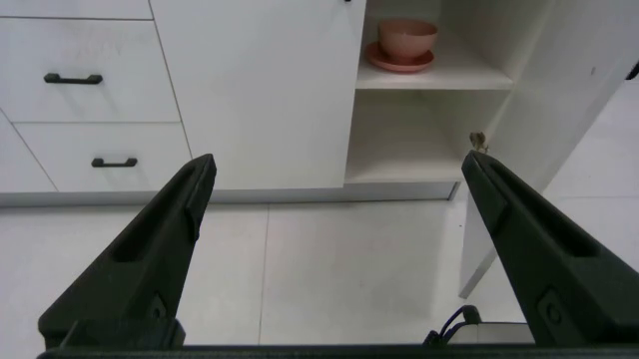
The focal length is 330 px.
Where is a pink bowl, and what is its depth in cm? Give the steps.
Pixel: (406, 40)
Opposite edges: (379, 40), (434, 40)
Apparent size = 434 - 379 = 55 px
Real size ~ 12.8 cm
Distance = focal length * real size / apparent size = 330 * 12.8 / 55 = 76.8 cm
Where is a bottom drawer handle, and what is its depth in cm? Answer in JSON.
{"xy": [98, 164], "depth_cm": 79.7}
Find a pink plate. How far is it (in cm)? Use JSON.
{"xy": [377, 58], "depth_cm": 80.0}
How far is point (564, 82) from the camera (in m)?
0.631
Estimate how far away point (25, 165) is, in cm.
81.1
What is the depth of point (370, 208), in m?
0.981
